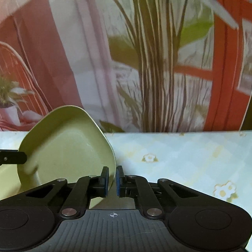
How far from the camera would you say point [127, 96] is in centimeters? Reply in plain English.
Roughly 29.6 cm from the viewpoint.
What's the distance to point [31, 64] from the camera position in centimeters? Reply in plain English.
Its depth is about 27.0 cm.
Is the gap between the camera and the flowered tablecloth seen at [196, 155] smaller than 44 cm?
yes
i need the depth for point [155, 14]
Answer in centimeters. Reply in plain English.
17.6 cm, roughly.
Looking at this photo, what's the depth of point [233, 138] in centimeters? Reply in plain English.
It's roughly 23.9 cm from the lens.
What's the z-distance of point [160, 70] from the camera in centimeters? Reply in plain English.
I'd say 24.3 cm.
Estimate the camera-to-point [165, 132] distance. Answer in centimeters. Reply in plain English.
Point [165, 132] sits about 33.4 cm away.
